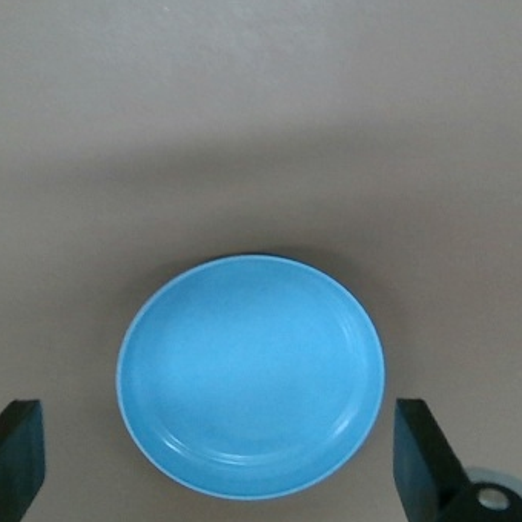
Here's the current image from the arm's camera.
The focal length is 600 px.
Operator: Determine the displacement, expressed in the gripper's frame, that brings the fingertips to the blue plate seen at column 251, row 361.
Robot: Right by 0.4 centimetres, down by 9.6 centimetres, forward by 28.4 centimetres
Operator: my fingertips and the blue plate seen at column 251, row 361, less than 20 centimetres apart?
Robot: No
